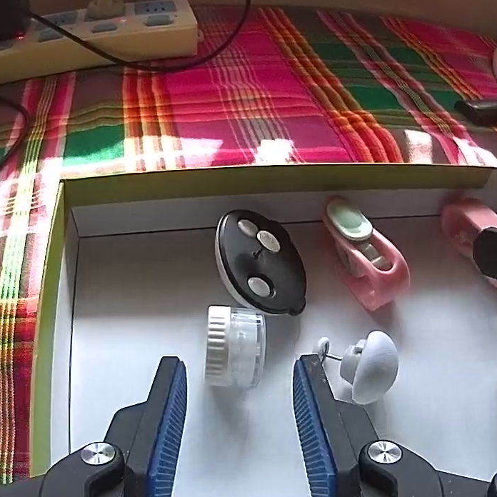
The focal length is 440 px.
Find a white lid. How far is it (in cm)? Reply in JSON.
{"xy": [233, 347], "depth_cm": 13.5}
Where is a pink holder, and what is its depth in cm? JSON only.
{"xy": [366, 253], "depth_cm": 17.4}
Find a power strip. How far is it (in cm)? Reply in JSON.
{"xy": [52, 47], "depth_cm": 27.8}
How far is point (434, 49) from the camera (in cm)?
38.0
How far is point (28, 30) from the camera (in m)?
0.291
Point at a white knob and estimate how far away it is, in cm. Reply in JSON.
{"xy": [370, 368], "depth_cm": 13.7}
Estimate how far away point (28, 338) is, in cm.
15.8
